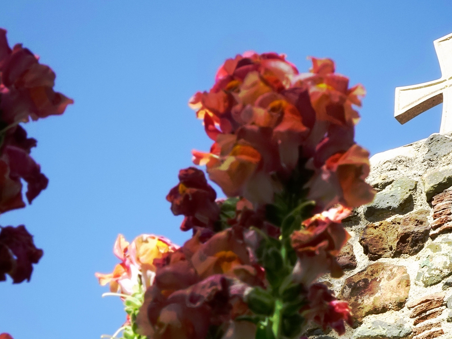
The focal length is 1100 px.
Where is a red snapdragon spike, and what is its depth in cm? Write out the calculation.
Position in the image: (281, 128)
Edges: (193, 95), (366, 161)
Apparent size = sqrt((366 - 193)^2 + (161 - 95)^2) = 185 px
True size: about 8.3 cm
Depth = focal length * true size / apparent size = 1100 * 8.3 / 185 = 49.4 cm
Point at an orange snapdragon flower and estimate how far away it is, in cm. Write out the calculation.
Position in the image: (135, 263)
Edges: (109, 287), (162, 236)
Apparent size = sqrt((162 - 109)^2 + (287 - 236)^2) = 74 px
True size: about 3.9 cm
Depth = focal length * true size / apparent size = 1100 * 3.9 / 74 = 58.0 cm
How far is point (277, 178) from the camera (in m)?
0.496
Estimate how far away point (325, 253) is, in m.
0.490
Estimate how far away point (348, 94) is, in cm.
49.5
